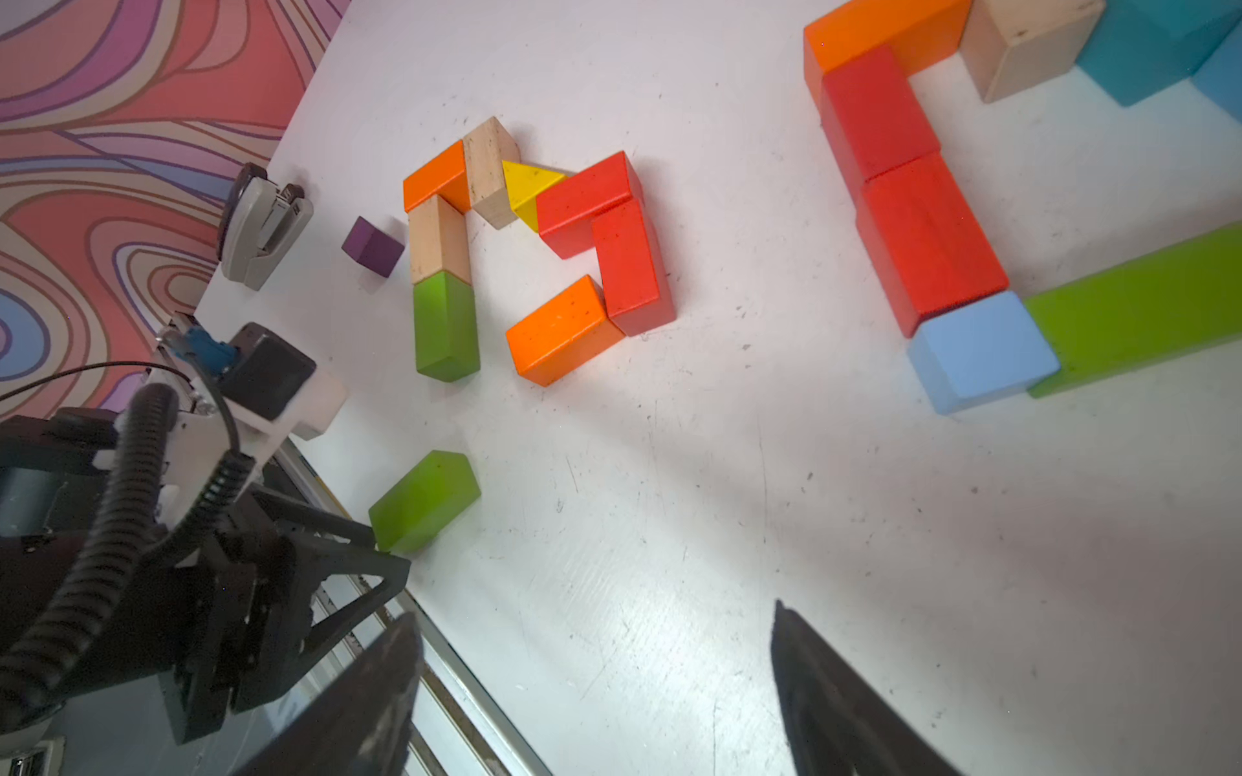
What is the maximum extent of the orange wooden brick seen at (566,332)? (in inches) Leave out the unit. 2.3
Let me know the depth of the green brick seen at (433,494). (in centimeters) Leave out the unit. 25.9
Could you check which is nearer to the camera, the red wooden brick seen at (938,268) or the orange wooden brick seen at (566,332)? red wooden brick
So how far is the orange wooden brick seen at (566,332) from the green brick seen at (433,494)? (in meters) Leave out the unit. 0.121
